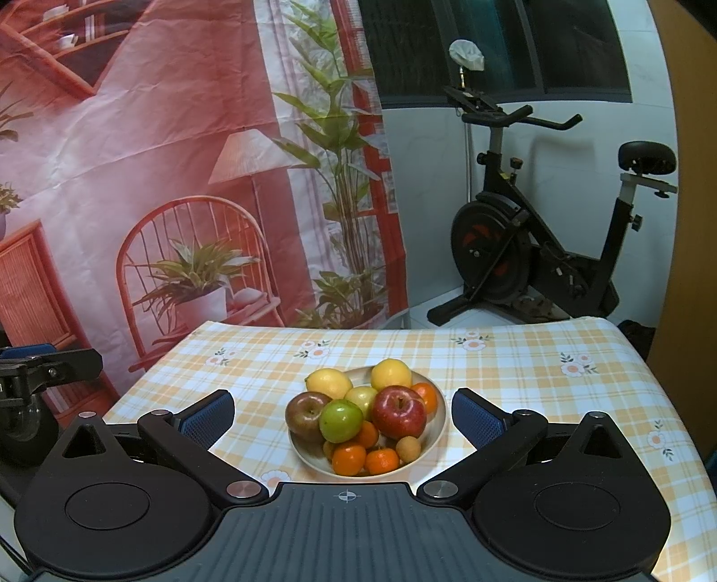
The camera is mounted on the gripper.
- the green apple at 342,419 how wide
(in cm) Round it.
- The real-world width of the green apple at 342,419 is close to 4 centimeters.
- How broad is the red apple at 399,409 in cm? Round it.
- The span of the red apple at 399,409 from edge to edge is 6 centimeters.
- How do the lemon at 332,383 and the red apple at 399,409 compare, which is closer to the camera?
- Of the lemon at 332,383 and the red apple at 399,409, nearest the camera position is the red apple.
